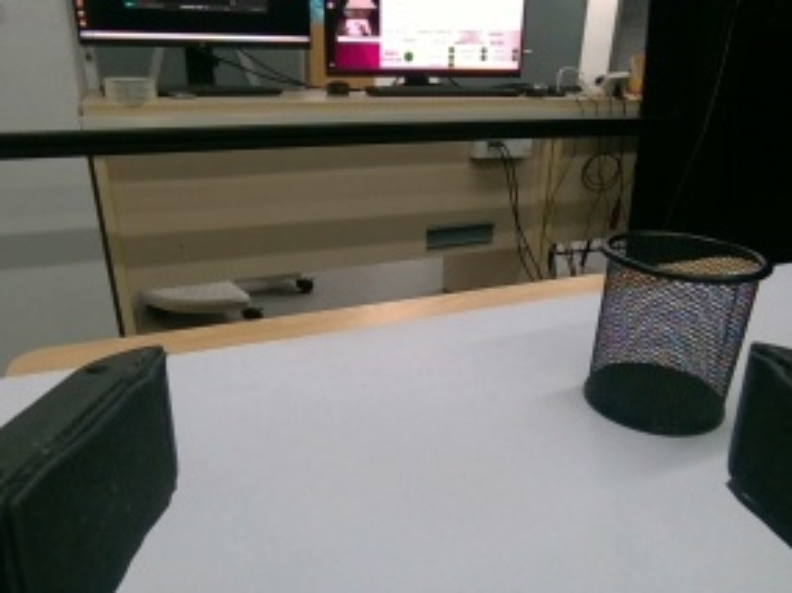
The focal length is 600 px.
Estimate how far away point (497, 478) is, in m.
0.307
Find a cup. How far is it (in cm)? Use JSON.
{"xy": [685, 278], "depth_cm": 30.5}
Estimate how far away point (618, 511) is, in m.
0.284
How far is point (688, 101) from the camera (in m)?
1.392
